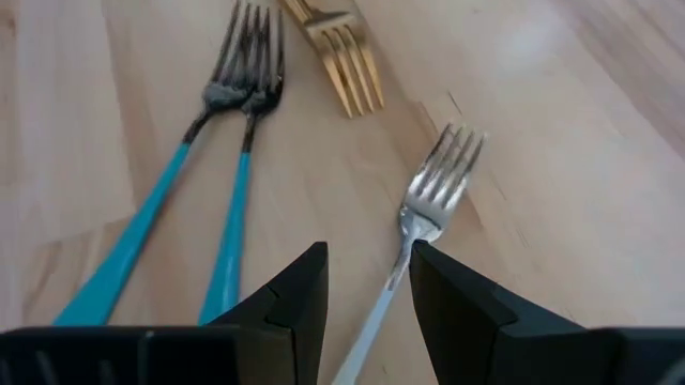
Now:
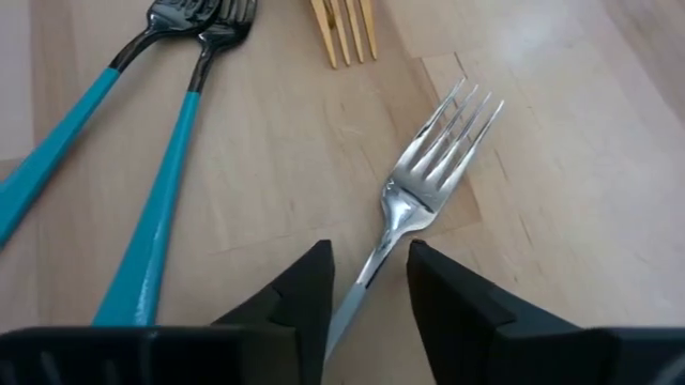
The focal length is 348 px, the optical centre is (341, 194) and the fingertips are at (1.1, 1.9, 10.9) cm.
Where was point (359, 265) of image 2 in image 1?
[386, 276]
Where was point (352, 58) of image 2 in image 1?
[364, 108]
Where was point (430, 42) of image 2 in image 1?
[426, 87]
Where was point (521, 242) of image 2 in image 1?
[518, 246]
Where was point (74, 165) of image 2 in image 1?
[164, 222]
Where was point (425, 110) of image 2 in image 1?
[426, 145]
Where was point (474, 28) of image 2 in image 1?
[461, 70]
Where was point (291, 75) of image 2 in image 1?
[317, 127]
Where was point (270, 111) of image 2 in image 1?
[304, 159]
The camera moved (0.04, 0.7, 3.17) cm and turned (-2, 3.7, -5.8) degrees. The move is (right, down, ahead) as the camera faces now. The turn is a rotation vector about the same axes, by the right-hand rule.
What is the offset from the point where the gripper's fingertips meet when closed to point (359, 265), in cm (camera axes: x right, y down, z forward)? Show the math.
Same point in image 1: (386, 276)
Lens distortion: small
Without the rotation = (386, 276) rotated by (2, -3.7, 5.8) degrees = (355, 266)
Disparity in x = 355 - 359 = -4 px, too small to triangulate
Estimated depth ≈ 11.0 cm
Right of the camera = (x - centre x) · depth / focal length = (359 - 341) · 11.0 / 348 = 0.6 cm
Down from the camera = (y - centre y) · depth / focal length = (265 - 194) · 11.0 / 348 = 2.2 cm
Offset = (right, down, depth) - fingertips = (0.6, 2.2, 11.0) - (1.1, 1.9, 10.9) = (-0.5, 0.3, 0.1) cm
Is that point where the fingertips would close? yes
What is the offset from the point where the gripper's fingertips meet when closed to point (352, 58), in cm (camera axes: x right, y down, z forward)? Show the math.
Same point in image 1: (364, 108)
Lens distortion: small
Without the rotation = (364, 108) rotated by (2, -3.7, 5.8) degrees = (351, 97)
Disparity in y = 97 - 58 = 39 px
Pixels from centre = 97 - 194 = -97 px
Depth = (focal length · move down - pixels from centre · move ahead) / disparity = (348 · 0.7 - (-97) · 3.17) / 39 = (243.6 - (-307.49)) / 39 = 551.09 / 39 = 14.1 cm
Right of the camera = (x - centre x) · depth / focal length = (352 - 341) · 14.1 / 348 = 0.4 cm
Down from the camera = (y - centre y) · depth / focal length = (58 - 194) · 14.1 / 348 = -5.5 cm
Offset = (right, down, depth) - fingertips = (0.4, -5.5, 14.1) - (1.1, 1.9, 10.9) = (-0.7, -7.4, 3.2) cm
Is that point where the fingertips would close? no
